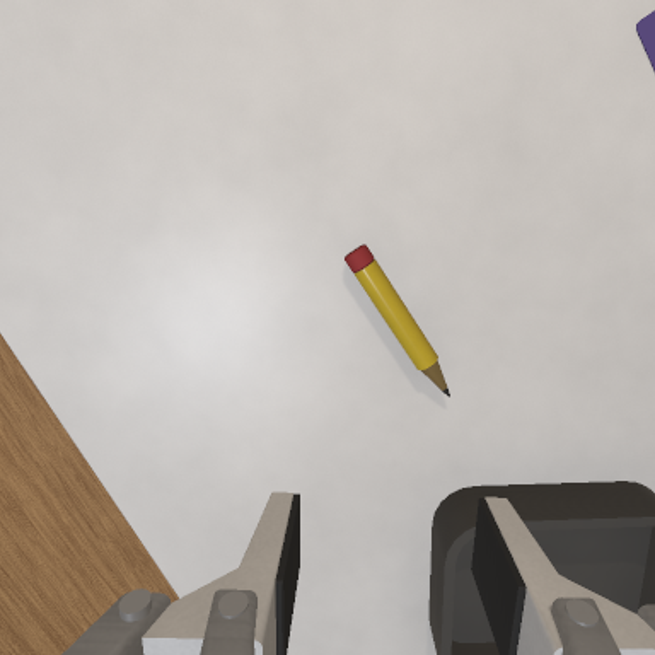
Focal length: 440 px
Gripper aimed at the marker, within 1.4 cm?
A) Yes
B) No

B) No

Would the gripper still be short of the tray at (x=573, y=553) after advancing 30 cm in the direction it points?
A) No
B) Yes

A) No

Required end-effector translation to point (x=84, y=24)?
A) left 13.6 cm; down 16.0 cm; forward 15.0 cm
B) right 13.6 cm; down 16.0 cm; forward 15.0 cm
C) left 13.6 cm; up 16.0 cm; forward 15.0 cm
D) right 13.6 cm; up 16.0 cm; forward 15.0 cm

C) left 13.6 cm; up 16.0 cm; forward 15.0 cm

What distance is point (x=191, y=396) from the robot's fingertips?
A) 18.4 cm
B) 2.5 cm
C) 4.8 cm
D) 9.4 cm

A) 18.4 cm

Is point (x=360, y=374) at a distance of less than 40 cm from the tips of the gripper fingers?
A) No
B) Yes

B) Yes

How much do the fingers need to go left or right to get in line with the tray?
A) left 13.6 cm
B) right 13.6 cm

B) right 13.6 cm

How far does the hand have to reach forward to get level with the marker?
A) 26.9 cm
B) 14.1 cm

B) 14.1 cm

